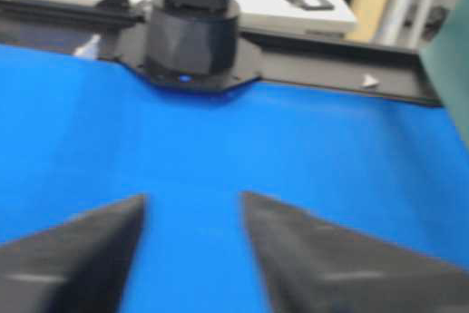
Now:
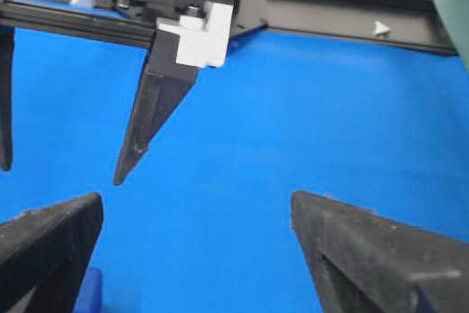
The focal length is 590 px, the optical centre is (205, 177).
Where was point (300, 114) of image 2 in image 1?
[292, 162]
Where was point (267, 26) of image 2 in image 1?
[261, 78]
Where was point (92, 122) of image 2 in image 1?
[93, 167]
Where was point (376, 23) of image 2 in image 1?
[366, 76]
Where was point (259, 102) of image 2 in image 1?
[253, 150]
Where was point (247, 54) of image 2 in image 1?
[241, 104]
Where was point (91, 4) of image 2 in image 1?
[94, 55]
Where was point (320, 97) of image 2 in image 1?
[311, 146]
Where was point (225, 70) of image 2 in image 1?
[221, 119]
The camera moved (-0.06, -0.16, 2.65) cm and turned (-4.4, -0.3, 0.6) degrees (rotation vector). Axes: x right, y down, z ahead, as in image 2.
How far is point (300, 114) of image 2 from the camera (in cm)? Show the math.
In image 1: (292, 162)
Lens distortion: small
Without the rotation = (292, 162) rotated by (4.4, 0.3, -0.6) degrees = (295, 116)
Parallax in x = 295 − 300 = -5 px, too small to triangulate
Depth ≈ 63.7 cm
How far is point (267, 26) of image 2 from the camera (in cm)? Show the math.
In image 1: (261, 78)
Lens distortion: small
Without the rotation = (261, 78) rotated by (4.4, 0.3, -0.6) degrees = (264, 30)
Parallax in y = 30 − 26 = 4 px, too small to triangulate
Depth ≈ 75.8 cm
